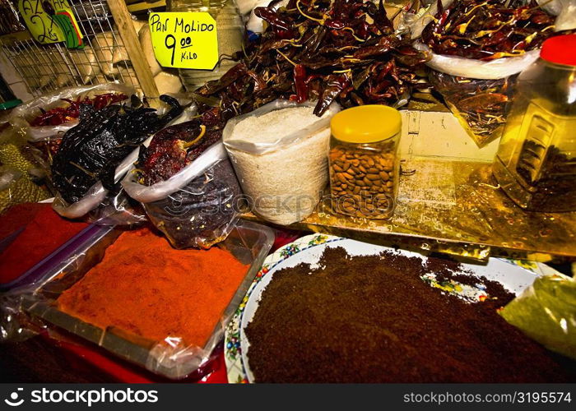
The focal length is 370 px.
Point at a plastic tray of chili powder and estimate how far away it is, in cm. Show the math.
Location: (150, 294)
Endpoints: (24, 309), (251, 282)
Apparent span = sqrt((251 - 24)^2 + (309 - 282)^2) = 229 px
Real span: about 30.8 cm
Depth = focal length * real span / apparent span = 370 * 30.8 / 229 = 49.8 cm
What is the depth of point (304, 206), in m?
0.505
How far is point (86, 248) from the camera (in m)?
0.561
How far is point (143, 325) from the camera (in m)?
0.464
